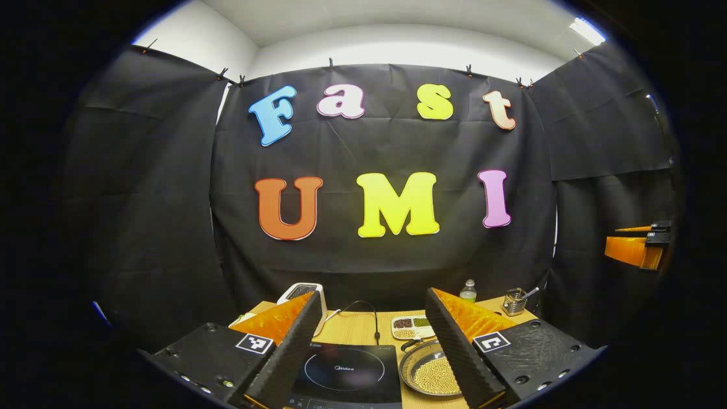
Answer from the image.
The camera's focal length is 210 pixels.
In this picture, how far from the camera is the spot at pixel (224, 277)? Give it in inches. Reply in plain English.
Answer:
The spot at pixel (224, 277) lies at roughly 31.7 inches from the camera.
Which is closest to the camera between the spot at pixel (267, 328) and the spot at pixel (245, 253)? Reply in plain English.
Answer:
Comparing the spot at pixel (267, 328) and the spot at pixel (245, 253), the smaller distance from the camera belongs to the spot at pixel (267, 328).
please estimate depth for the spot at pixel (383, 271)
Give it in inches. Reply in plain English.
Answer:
Seen from the camera, the spot at pixel (383, 271) lies at a depth of 33.0 inches.
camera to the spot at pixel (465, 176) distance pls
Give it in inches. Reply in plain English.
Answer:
From the viewpoint of this photo, the spot at pixel (465, 176) is 34.0 inches away.
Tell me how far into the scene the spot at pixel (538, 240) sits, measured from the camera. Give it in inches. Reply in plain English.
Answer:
The camera sees the spot at pixel (538, 240) at a depth of 31.6 inches.
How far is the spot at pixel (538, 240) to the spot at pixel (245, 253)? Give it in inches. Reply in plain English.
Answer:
The distance of the spot at pixel (538, 240) from the spot at pixel (245, 253) is about 58.7 inches.
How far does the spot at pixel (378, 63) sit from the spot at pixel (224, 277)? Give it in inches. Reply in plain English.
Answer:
The spot at pixel (224, 277) and the spot at pixel (378, 63) sit about 62.2 inches from each other.
